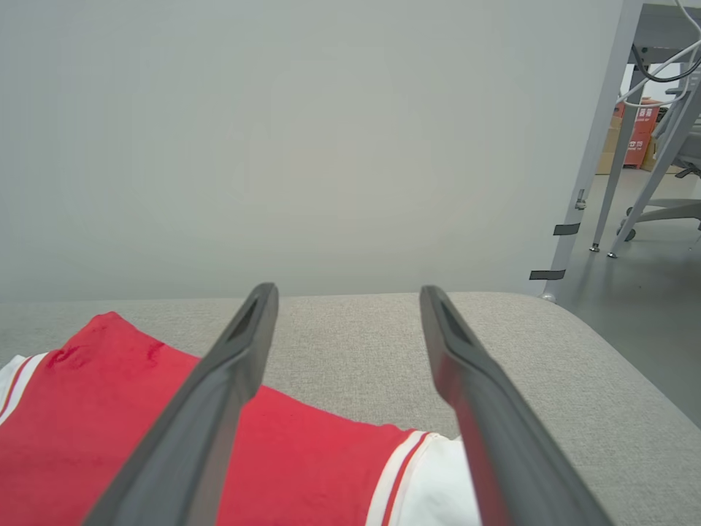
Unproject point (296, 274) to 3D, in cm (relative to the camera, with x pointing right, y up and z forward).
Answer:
(-10.4, -2.2, 67.9)

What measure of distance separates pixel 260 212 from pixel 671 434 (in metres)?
0.58

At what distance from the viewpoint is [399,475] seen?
21.1cm

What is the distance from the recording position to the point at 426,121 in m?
0.56

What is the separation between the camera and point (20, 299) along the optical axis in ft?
2.32

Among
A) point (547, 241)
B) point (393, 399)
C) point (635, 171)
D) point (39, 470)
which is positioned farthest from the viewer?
point (635, 171)

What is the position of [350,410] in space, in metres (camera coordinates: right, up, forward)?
(0.000, -0.121, 0.294)

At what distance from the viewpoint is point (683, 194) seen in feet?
5.76

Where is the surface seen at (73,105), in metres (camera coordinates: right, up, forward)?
(-0.438, 0.249, 0.535)

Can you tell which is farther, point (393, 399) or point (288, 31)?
point (288, 31)

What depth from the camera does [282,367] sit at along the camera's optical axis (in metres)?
0.34

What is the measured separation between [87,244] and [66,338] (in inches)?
14.00

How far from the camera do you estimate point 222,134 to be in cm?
56.1

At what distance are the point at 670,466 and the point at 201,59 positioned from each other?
68.8 cm

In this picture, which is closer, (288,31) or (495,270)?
(288,31)

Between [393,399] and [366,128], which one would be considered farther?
[366,128]

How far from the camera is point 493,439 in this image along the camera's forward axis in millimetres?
65

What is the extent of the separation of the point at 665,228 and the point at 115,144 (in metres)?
2.21

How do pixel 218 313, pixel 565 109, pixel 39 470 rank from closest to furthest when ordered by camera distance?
pixel 39 470, pixel 218 313, pixel 565 109

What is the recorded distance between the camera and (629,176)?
2.33 meters

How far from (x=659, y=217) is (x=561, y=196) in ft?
4.37

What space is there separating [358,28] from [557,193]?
1.370 feet

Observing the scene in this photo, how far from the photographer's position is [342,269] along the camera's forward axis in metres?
0.68
